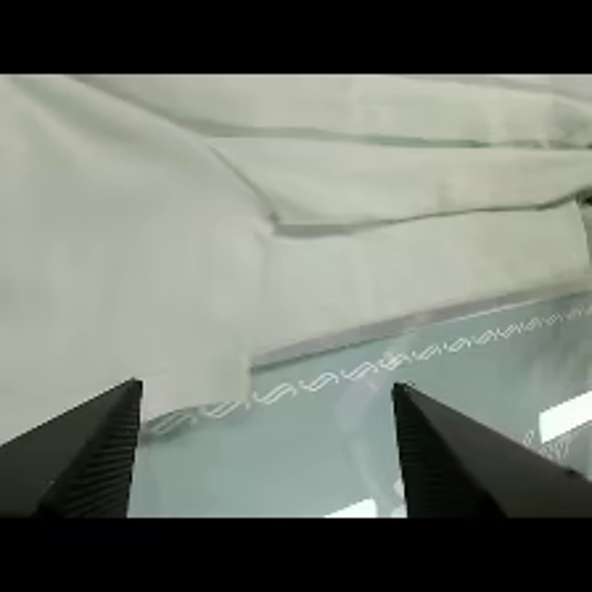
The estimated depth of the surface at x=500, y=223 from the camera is 51.4 cm.
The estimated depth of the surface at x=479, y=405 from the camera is 50.5 cm.
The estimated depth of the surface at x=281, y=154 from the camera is 36.8 cm.
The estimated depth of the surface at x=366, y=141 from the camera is 41.6 cm.
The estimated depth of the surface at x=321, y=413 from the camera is 39.8 cm.
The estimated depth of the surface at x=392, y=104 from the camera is 42.2 cm.
